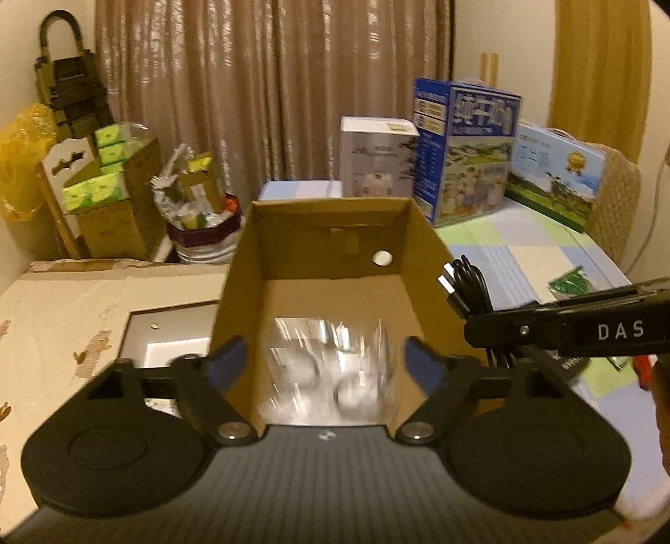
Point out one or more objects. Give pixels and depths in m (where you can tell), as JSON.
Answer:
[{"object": "clear plastic packet", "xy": [330, 368]}, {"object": "open cardboard box", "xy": [330, 250], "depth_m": 0.433}]

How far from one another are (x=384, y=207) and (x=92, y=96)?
1.81m

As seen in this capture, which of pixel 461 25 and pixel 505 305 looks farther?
pixel 461 25

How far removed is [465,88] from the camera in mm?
426

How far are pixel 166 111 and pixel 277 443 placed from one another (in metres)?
1.77

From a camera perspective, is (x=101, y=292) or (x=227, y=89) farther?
(x=227, y=89)

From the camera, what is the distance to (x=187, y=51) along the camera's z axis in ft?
3.86

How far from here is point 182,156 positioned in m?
1.04

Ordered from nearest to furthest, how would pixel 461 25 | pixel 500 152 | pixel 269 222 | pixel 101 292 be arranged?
pixel 269 222, pixel 500 152, pixel 101 292, pixel 461 25

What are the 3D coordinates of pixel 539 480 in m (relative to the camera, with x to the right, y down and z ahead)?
(0.039, 0.039, 0.036)

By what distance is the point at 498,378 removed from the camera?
0.08 metres

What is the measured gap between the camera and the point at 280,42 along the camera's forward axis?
116.7 centimetres

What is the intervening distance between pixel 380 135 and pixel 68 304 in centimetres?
107.0

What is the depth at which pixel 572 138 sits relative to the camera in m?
0.54

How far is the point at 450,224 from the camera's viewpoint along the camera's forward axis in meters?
0.59

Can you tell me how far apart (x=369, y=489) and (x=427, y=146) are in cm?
56.1

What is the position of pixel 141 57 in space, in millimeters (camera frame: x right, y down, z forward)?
(-983, -1104, 1161)

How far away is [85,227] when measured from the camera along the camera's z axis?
878mm
